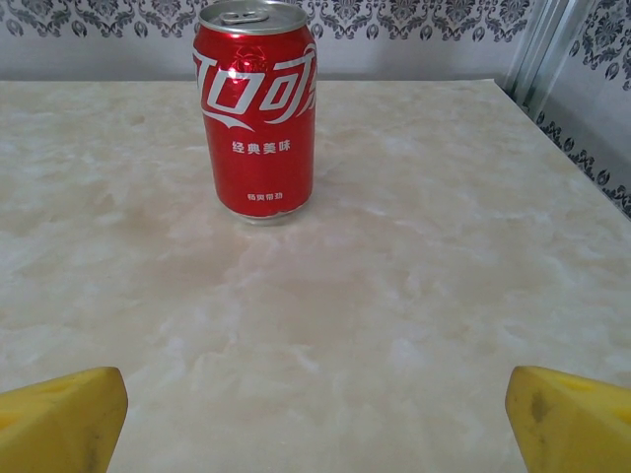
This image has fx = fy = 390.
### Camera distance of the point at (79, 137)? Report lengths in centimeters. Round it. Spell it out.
Thirty-two centimetres.

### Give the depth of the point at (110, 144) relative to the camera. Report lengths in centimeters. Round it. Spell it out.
Thirty-two centimetres.

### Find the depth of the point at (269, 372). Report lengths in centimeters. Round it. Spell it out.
Eighteen centimetres.

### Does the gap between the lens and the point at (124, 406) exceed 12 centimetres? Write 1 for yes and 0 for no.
0

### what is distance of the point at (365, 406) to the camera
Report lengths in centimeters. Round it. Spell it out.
Eighteen centimetres.

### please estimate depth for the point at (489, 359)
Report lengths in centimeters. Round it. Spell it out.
Twenty centimetres.

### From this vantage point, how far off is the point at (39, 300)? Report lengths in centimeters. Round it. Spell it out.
Twenty-one centimetres.

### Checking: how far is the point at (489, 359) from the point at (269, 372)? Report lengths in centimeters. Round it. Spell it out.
Eleven centimetres.

